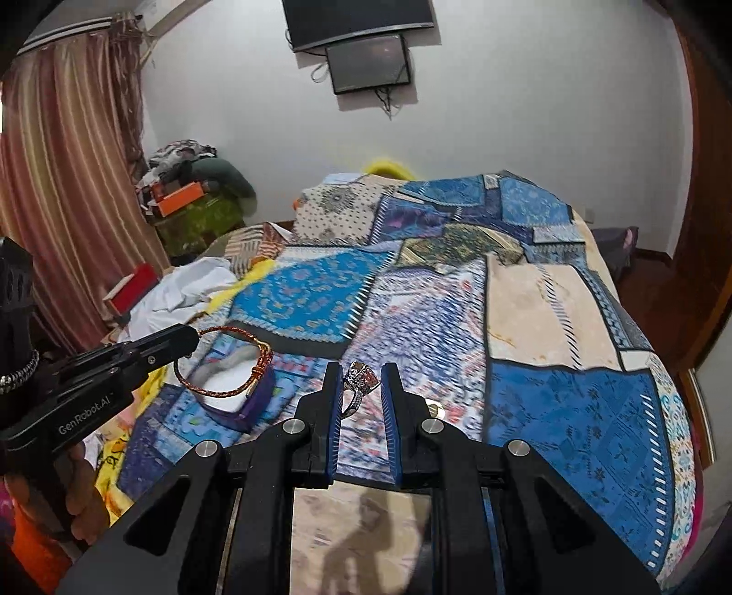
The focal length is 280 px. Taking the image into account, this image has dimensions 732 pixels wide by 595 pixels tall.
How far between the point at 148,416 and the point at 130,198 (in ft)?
5.748

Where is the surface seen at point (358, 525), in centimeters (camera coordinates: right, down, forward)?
(0.1, 13.1, 12.8)

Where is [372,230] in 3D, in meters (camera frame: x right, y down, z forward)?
(0.038, -0.177, 0.680)

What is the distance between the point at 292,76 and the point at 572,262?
5.182 ft

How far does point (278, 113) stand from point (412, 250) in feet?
4.580

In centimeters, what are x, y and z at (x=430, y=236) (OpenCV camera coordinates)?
(14.6, -13.0, 53.4)

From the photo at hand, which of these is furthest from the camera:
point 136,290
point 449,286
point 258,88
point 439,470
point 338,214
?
point 258,88

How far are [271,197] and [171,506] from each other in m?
1.882

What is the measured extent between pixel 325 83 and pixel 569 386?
161.5 cm

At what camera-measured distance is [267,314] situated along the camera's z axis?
1.318 feet

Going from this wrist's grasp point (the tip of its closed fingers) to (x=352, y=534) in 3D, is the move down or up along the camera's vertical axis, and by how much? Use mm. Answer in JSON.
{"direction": "down", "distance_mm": 100}

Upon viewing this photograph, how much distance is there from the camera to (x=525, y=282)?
331 millimetres

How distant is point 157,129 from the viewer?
147.6 cm

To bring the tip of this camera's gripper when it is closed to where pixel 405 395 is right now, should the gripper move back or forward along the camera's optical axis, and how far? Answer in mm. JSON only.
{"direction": "back", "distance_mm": 34}

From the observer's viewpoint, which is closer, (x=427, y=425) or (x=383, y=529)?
(x=427, y=425)

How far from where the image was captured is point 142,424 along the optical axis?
0.292 metres

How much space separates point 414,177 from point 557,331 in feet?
4.500

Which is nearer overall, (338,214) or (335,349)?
(335,349)

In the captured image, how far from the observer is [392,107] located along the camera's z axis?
1190 millimetres

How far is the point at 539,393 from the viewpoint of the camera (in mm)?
193

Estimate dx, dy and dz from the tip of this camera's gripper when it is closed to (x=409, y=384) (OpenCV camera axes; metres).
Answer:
(0.043, 0.033, 0.100)

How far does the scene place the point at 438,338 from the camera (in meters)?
0.263

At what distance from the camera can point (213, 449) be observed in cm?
6.3

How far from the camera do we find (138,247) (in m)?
1.403

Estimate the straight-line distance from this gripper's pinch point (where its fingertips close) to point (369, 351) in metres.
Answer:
0.136

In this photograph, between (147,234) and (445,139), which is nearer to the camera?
(445,139)

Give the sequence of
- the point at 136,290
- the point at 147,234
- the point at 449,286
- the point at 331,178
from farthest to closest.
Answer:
the point at 147,234 → the point at 136,290 → the point at 331,178 → the point at 449,286
